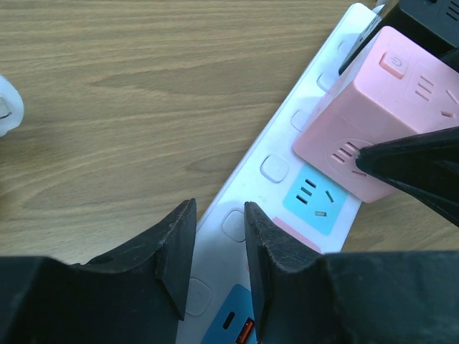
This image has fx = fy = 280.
Interpolating halfway from the white power strip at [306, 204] toward the pink cube socket, is the new point to the right or left of where you started?
A) left
B) right
-> B
If the white power strip and the pink cube socket were packed into a tray keeping their left-to-right order from the photo, which end would the pink cube socket go in, right or left?
A) left
B) right
-> B
Taking x to grow rightward, would the offset dx = x_object - x_centre for the black cube adapter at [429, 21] be positive or negative?
A) negative
B) positive
-> B
Swinging the camera right or left would put the black cube adapter closer to the centre of view. Which is it?
A) left
B) right
-> B
